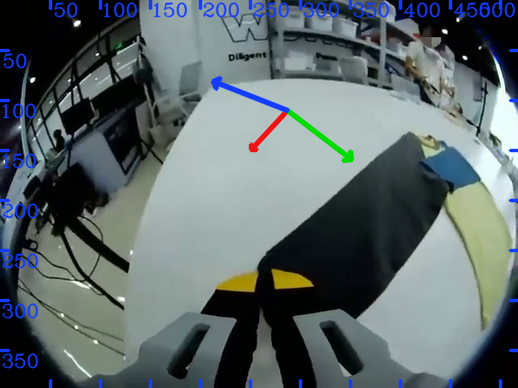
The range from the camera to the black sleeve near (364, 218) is 15.1 cm.
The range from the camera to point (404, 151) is 23.3 cm.
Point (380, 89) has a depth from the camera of 77.7 cm.
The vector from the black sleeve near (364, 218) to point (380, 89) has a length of 116.7 cm.
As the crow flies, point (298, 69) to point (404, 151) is 191.8 cm.
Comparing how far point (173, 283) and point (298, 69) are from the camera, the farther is point (298, 69).
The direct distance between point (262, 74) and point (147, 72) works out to 156.7 cm.
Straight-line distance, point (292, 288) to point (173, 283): 10.7 cm.
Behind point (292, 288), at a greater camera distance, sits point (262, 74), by 194.9 cm.
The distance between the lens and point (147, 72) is 130.3 cm.
